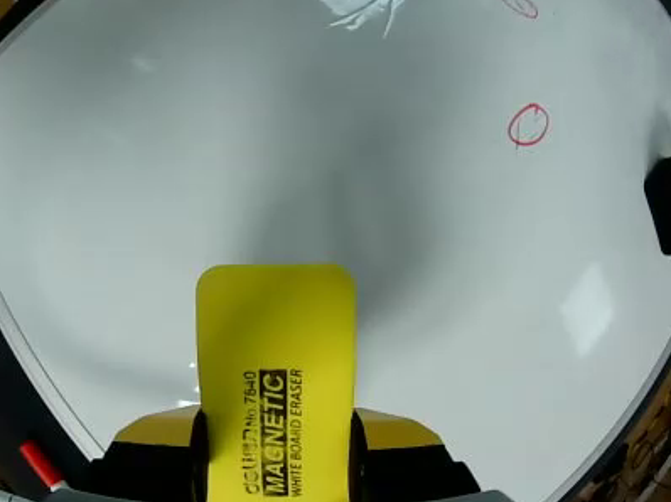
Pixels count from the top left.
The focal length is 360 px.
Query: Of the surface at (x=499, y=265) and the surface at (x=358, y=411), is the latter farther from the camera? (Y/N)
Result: N
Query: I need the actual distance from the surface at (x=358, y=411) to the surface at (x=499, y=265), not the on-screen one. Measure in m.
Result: 0.139 metres
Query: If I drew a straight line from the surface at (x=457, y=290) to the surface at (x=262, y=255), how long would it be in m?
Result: 0.110 metres
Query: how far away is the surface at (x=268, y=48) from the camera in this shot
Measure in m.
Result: 0.182 metres
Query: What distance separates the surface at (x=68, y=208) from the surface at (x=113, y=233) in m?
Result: 0.037 metres
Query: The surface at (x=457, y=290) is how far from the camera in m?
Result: 0.192 metres
